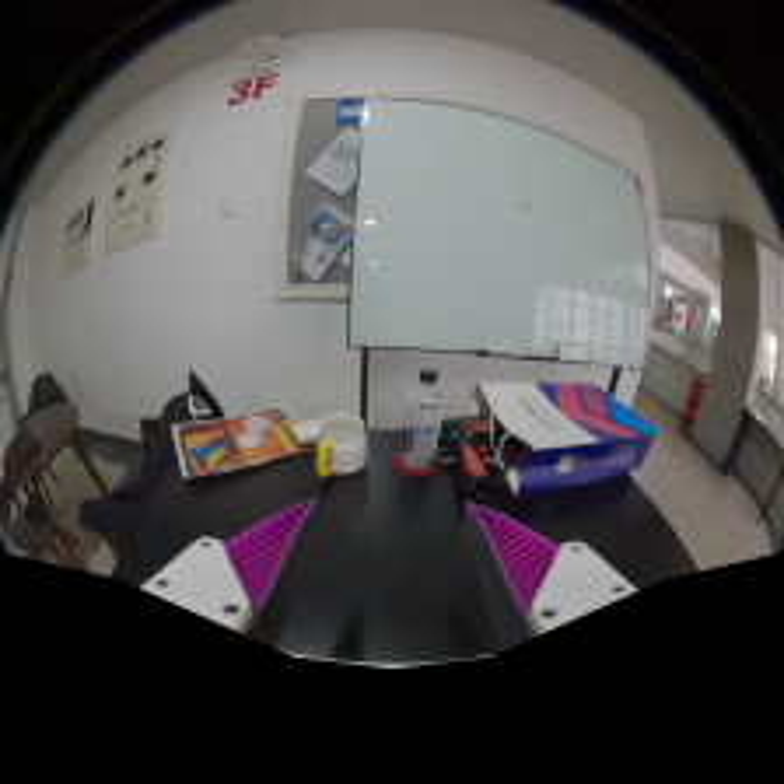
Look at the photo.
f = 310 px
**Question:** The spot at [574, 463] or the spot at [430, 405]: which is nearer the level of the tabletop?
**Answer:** spot at [574, 463]

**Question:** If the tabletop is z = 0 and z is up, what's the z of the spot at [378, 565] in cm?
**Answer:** 0.0

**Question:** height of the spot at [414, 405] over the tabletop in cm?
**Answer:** 14.1

